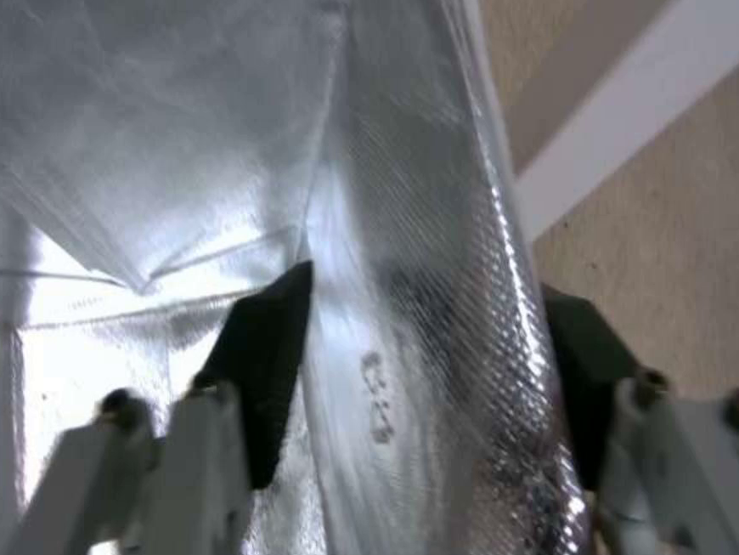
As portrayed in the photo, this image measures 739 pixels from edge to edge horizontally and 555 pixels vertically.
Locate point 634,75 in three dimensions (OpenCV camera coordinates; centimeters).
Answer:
(8.3, -4.7, 12.7)

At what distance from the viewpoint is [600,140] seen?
0.484 ft

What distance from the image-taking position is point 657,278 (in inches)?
16.00

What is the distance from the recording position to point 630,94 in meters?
0.133

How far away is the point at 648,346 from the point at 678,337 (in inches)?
1.50

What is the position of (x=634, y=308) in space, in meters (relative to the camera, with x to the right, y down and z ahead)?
(0.253, 0.022, 0.391)

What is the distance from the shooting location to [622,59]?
0.406 ft

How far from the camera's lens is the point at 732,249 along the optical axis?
0.441m

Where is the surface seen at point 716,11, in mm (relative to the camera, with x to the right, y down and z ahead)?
(93, -54, 110)

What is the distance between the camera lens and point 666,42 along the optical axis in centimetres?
11.7

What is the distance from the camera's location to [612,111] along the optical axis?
0.138 meters

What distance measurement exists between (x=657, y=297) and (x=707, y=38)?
0.346 meters

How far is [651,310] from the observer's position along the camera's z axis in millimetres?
396

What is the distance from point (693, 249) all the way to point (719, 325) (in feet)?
0.205

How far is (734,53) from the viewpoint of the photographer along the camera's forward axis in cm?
11.9
